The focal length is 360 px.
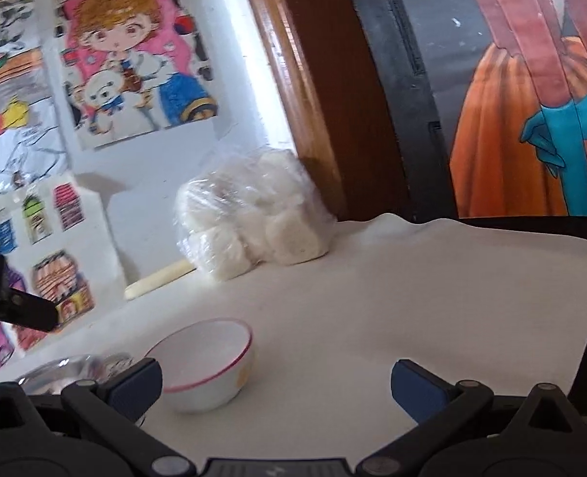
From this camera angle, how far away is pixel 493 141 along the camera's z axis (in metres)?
0.61

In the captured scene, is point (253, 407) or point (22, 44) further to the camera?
point (22, 44)

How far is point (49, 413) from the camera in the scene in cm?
6.5

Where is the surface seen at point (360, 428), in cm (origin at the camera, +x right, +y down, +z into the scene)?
(3.8, 10.3, 17.4)

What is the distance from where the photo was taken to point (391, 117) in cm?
71.7

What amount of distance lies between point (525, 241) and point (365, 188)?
13.91 inches

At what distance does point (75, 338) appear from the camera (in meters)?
0.40

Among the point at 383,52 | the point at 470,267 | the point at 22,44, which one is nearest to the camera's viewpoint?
the point at 470,267

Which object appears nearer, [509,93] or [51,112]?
[51,112]

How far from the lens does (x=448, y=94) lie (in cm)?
62.8

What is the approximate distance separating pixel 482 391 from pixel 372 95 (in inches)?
27.27

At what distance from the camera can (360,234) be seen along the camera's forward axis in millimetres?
490

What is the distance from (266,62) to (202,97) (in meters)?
0.14

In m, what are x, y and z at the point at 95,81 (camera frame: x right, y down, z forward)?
(-0.298, -0.250, 0.453)

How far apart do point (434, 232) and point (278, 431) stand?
1.060ft

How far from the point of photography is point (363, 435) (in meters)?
0.17

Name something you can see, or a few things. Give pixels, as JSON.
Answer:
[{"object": "glass bowl", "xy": [69, 370]}, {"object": "white bowl", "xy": [207, 365]}]

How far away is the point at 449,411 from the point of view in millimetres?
73
